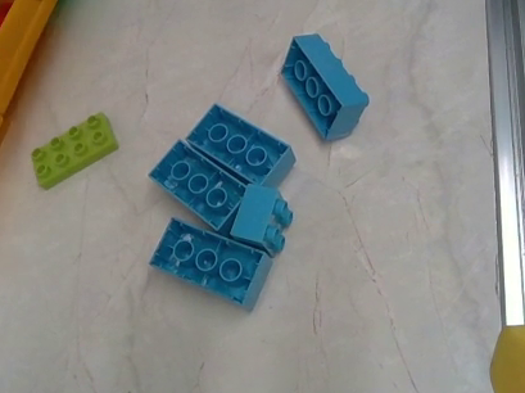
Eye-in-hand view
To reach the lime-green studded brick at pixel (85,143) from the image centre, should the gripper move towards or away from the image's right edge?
away from
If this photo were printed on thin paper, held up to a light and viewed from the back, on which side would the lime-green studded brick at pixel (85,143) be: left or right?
right
